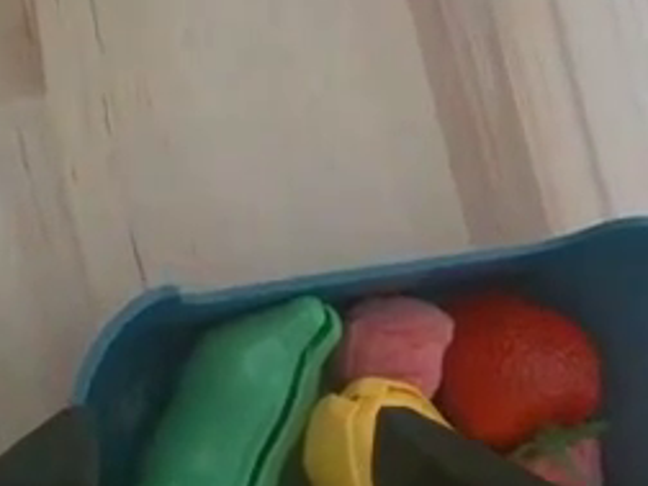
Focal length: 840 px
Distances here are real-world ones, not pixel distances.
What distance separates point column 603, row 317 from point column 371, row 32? Around 4.0 inches.
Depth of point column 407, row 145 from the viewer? Around 9.8 inches.
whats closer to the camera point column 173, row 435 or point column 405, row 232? Point column 173, row 435.
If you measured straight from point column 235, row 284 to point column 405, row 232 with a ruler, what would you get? Around 2.1 inches.
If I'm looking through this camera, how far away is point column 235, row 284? Around 8.6 inches.
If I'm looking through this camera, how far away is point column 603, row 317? Around 8.6 inches.
